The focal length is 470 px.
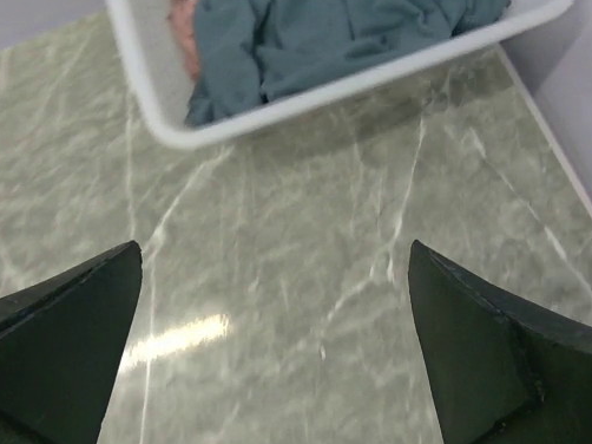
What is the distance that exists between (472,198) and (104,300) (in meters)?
0.364

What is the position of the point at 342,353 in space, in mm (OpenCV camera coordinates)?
(40, 112, 401)

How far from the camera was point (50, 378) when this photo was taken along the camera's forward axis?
0.096 metres

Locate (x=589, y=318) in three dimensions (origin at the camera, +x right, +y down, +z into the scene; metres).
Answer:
(0.243, 0.079, 0.388)

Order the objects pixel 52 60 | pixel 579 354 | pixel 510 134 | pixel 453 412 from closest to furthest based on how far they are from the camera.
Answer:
pixel 579 354 < pixel 453 412 < pixel 510 134 < pixel 52 60

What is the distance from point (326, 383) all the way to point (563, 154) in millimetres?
296

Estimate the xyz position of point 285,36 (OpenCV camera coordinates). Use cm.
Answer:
(-0.9, -15.9, 38.9)

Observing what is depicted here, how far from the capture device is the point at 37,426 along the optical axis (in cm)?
9.1

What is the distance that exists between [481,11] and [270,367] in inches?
13.87

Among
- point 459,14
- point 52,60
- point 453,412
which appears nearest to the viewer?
point 453,412

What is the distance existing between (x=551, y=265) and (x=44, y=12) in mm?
562

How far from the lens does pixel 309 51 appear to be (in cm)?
38.3

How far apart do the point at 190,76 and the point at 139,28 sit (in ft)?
0.214

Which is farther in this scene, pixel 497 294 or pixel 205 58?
pixel 205 58

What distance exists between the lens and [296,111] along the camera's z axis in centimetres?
33.8

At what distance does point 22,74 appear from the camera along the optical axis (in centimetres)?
49.1

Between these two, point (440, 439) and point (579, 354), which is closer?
point (579, 354)

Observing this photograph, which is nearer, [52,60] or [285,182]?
[285,182]

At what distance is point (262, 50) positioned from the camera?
383mm

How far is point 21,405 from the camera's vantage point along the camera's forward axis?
0.086 metres

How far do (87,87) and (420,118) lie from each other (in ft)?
1.129

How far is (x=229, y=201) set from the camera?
43.8cm

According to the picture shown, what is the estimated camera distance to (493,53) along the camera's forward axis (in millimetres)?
442
